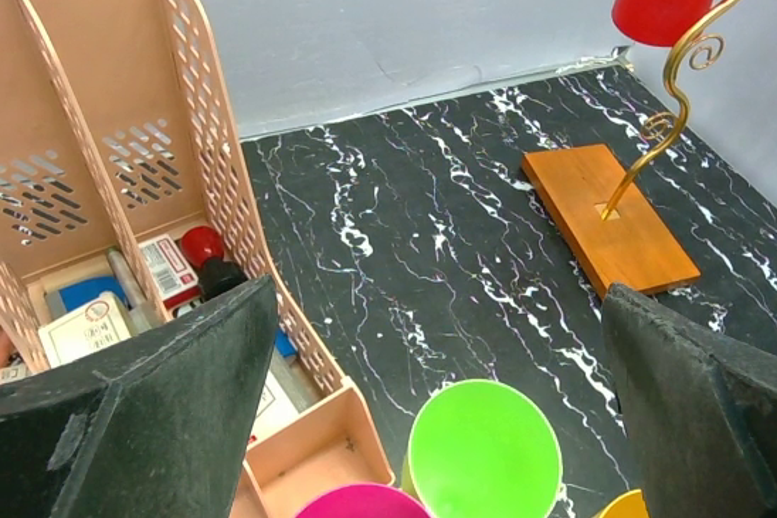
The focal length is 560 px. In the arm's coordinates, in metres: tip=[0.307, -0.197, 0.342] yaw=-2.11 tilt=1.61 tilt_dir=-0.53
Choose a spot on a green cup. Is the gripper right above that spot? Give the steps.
Green cup: pixel (484, 453)
Where the gripper would land: (373, 490)
Gap right in the picture ~ 0.062 m
Gap up in the picture ~ 0.031 m
Picture right, in the arm's axes = (cos(yaw), sin(yaw)) = (cos(-2.11), sin(-2.11)) = (-0.513, -0.858)
Picture up, in the arm's axes = (-sin(yaw), cos(yaw)) = (0.858, -0.513)
Move = gap right * picture right + gap up * picture up = 0.062 * (-0.513, -0.858) + 0.031 * (0.858, -0.513) = (-0.005, -0.069) m
New position = tip + move = (0.307, -0.197) + (-0.005, -0.069) = (0.302, -0.266) m
Distance to move = sqrt((-0.005)**2 + (-0.069)**2) = 0.069 m
Lined up (within 0.02 m)? 0.069 >= 0.02, so no
